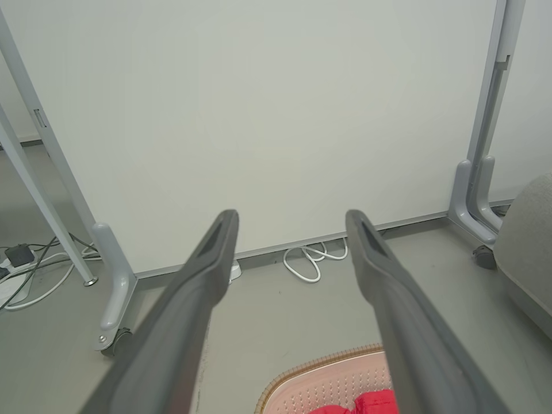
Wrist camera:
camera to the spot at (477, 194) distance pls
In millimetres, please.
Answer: 780
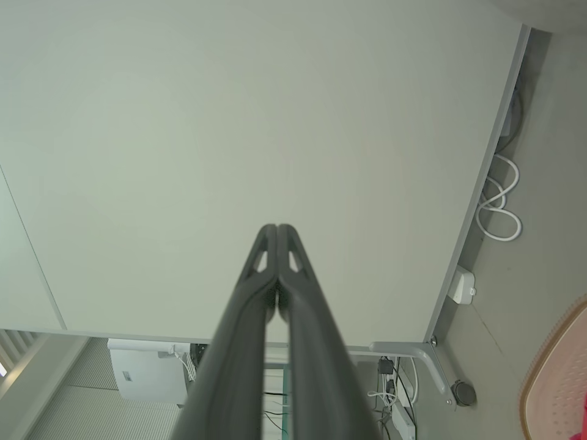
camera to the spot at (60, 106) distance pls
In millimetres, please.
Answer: 601
